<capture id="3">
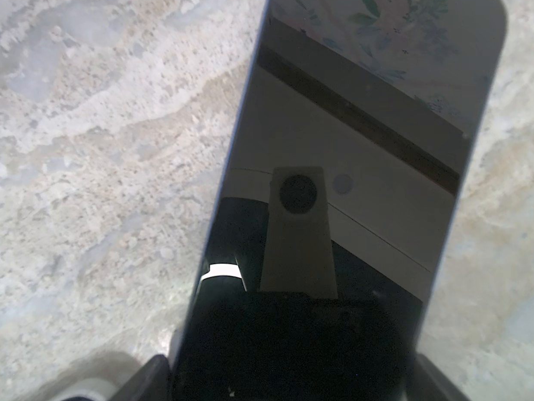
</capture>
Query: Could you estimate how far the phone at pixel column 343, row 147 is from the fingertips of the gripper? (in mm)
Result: 69 millimetres
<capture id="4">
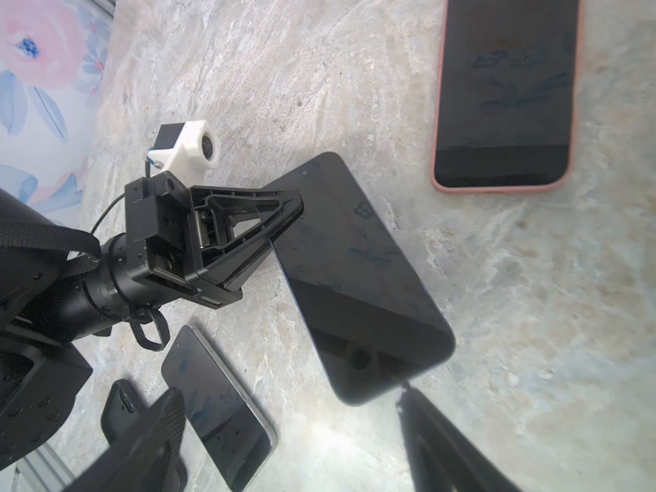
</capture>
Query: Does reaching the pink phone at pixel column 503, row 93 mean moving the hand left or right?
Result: right
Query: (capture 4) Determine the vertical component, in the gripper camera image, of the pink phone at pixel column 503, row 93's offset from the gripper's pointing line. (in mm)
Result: up 90 millimetres
